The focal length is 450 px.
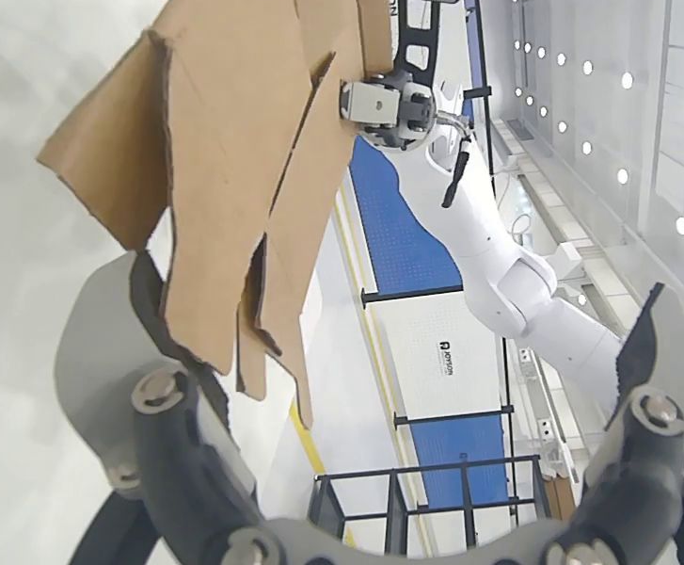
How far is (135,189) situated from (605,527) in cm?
11.9

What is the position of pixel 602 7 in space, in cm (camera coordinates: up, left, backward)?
(351.0, -326.8, -504.5)

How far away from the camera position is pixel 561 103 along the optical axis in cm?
635.2

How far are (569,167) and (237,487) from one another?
7540 millimetres

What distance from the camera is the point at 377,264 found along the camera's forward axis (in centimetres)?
356.7

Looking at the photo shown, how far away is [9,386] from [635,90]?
627.3cm

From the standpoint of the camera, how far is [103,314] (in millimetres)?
99

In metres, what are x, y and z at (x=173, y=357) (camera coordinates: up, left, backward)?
(-0.015, 0.033, -0.094)

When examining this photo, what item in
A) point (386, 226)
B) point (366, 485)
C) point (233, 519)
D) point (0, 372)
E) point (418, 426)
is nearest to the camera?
point (233, 519)

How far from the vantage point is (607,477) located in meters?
0.068

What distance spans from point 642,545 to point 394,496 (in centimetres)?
226.9

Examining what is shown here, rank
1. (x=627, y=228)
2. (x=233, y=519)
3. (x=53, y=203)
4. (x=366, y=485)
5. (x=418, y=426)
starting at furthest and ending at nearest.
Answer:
1. (x=627, y=228)
2. (x=418, y=426)
3. (x=366, y=485)
4. (x=53, y=203)
5. (x=233, y=519)

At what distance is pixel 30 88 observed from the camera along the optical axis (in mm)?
258

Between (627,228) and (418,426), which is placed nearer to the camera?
(418,426)

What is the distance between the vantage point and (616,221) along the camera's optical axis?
5.575 meters

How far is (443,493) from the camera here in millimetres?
3725

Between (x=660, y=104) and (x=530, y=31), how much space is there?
2640 mm

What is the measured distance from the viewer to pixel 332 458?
8.604 ft

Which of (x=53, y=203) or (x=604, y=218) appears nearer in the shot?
(x=53, y=203)

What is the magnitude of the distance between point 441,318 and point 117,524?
377.4 centimetres

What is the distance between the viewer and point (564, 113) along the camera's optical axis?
251.85 inches

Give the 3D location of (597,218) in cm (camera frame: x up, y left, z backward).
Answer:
(90.2, -363.6, -592.2)

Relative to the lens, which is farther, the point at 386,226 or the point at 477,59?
the point at 386,226
